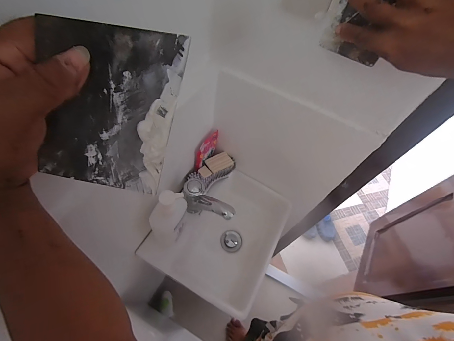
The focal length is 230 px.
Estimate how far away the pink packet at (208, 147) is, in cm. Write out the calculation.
Endpoints: (217, 129), (195, 169)
True span: about 12.7 cm
Apparent span = sqrt((217 - 195)^2 + (169 - 129)^2) = 46 px
Depth = focal length * true span / apparent span = 230 * 12.7 / 46 = 63.5 cm
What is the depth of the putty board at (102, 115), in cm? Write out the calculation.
Endpoints: (111, 25), (111, 186)
True span: about 13.4 cm
Apparent span = 186 - 25 = 161 px
Depth = focal length * true span / apparent span = 230 * 13.4 / 161 = 19.1 cm
